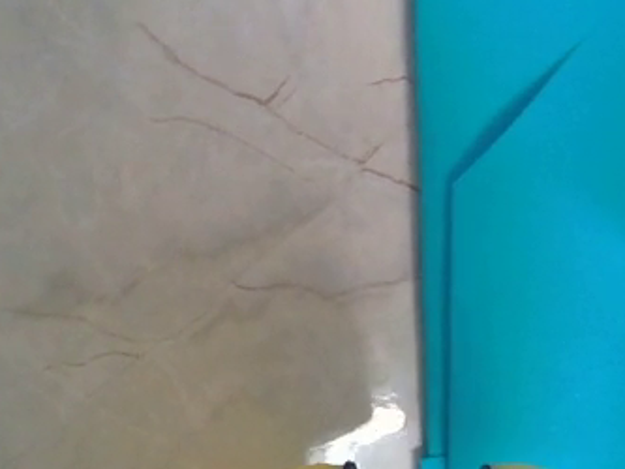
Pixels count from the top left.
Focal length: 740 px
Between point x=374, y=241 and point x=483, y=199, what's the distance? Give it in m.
0.017m
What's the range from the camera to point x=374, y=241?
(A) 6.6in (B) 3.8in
B
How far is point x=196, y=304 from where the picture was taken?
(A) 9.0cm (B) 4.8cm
A
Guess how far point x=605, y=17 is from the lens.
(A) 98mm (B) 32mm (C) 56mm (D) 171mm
A
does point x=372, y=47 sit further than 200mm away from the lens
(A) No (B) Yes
A
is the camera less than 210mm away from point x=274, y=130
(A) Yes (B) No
A
